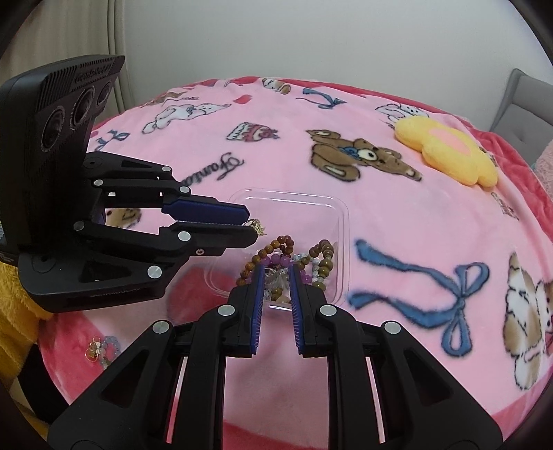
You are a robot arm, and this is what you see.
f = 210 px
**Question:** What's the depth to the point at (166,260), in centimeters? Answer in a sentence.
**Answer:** The point at (166,260) appears at a camera distance of 9.4 centimeters.

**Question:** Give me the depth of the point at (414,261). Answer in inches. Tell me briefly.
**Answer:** The point at (414,261) is at a depth of 8.0 inches.

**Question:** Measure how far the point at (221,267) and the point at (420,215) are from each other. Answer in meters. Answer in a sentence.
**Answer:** The vector from the point at (221,267) to the point at (420,215) has a length of 0.271 meters.

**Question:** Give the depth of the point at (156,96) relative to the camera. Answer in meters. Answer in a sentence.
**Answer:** The distance between the lens and the point at (156,96) is 1.435 meters.

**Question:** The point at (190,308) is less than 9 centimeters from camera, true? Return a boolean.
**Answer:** false

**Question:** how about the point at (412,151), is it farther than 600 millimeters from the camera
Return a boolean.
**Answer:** false

